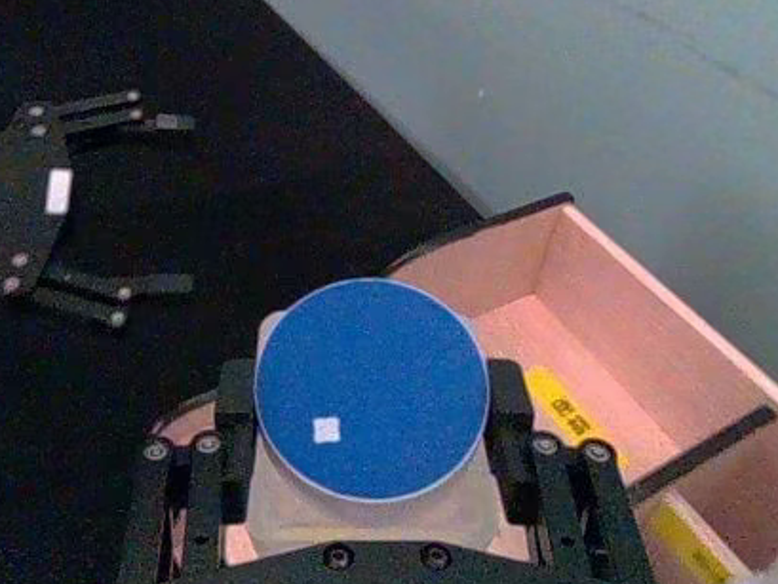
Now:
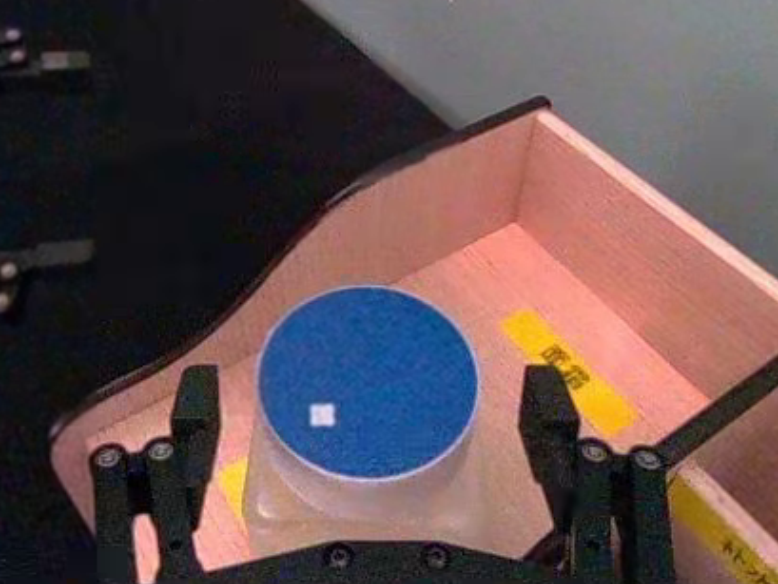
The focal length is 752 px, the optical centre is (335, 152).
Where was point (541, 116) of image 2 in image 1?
[566, 209]
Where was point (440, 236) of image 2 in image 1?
[473, 299]
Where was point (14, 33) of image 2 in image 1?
[133, 95]
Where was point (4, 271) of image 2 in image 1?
[122, 293]
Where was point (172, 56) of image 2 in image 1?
[222, 113]
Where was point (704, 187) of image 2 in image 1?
[691, 278]
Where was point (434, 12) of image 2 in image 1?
[465, 101]
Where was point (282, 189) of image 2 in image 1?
[319, 244]
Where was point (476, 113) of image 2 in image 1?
[494, 192]
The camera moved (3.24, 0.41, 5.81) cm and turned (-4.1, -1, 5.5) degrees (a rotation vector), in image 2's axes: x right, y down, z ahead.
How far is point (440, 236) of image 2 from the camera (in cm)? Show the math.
Match in image 1: (473, 299)
Lens distortion: small
Corrected for the turn = (473, 299) rotated by (4.1, 1, -5.5) degrees = (496, 230)
Disparity in x = 496 - 440 = 56 px
Pixels from centre = 496 - 335 = 161 px
Depth = (focal length * move right - pixels from centre * move ahead) / disparity = (752 * 3.24 - 161 * 5.81) / 56 = (2436.48 - 935.41) / 56 = 1501.07 / 56 = 26.8 cm
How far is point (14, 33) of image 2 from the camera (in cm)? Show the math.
Match in image 1: (133, 95)
Lens distortion: small
Corrected for the turn = (133, 95) rotated by (4.1, 1, -5.5) degrees = (138, 60)
Disparity in x = 138 - 14 = 124 px
Pixels from centre = 138 - 335 = -197 px
Depth = (focal length * move right - pixels from centre * move ahead) / disparity = (752 * 3.24 - (-197) * 5.81) / 124 = (2436.48 - (-1144.57)) / 124 = 3581.05 / 124 = 28.9 cm
